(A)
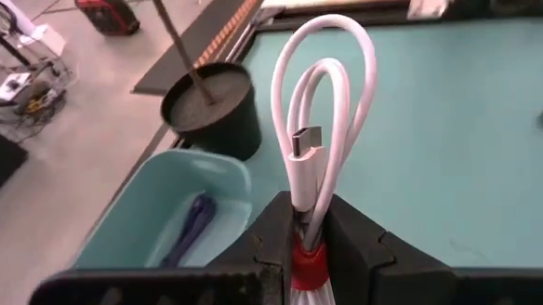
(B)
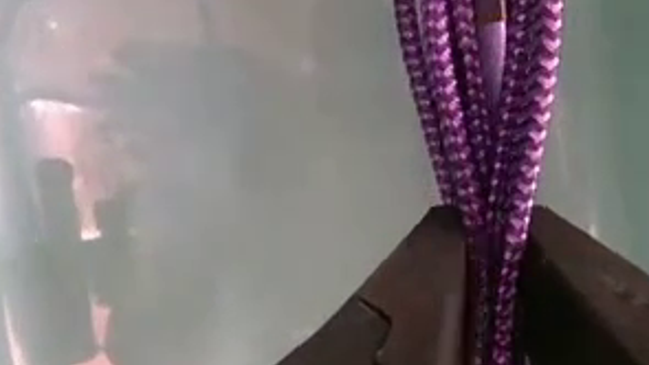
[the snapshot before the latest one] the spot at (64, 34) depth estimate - 10.9 feet.
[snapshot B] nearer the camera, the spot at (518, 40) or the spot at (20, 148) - The spot at (518, 40).
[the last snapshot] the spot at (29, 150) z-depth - 0.4 feet.
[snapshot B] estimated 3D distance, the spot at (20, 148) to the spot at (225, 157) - 0.1 feet.
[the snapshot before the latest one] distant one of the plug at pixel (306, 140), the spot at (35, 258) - The spot at (35, 258).
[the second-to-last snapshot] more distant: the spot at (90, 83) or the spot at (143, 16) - The spot at (143, 16).
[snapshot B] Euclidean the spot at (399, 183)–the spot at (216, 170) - 0.1 feet.
